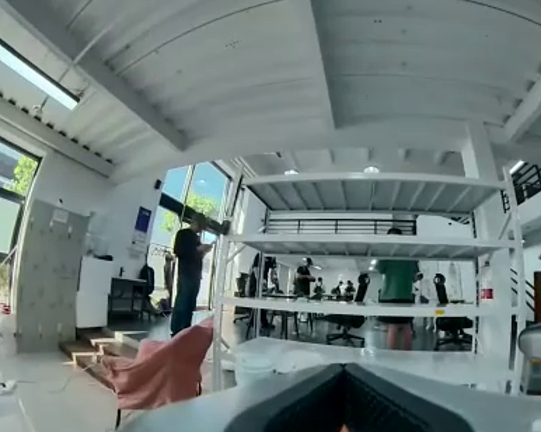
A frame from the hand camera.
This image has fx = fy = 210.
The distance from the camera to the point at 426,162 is 5.49 meters.
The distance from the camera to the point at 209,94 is 2.07 meters.
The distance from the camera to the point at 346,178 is 1.25 meters.
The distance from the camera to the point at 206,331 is 1.20 meters.
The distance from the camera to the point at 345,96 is 1.78 meters.
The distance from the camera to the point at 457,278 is 2.74 meters.
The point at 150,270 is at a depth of 4.00 meters.
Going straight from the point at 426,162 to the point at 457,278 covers 4.28 meters.
